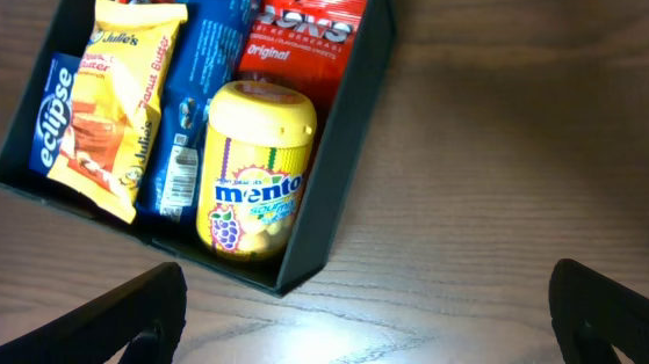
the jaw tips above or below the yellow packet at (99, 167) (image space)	below
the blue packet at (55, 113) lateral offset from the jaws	184 millimetres left
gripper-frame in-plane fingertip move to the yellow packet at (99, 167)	145 millimetres left and 21 millimetres down
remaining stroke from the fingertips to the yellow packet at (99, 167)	110 millimetres
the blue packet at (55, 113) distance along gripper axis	139 millimetres
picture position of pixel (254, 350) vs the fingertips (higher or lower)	lower
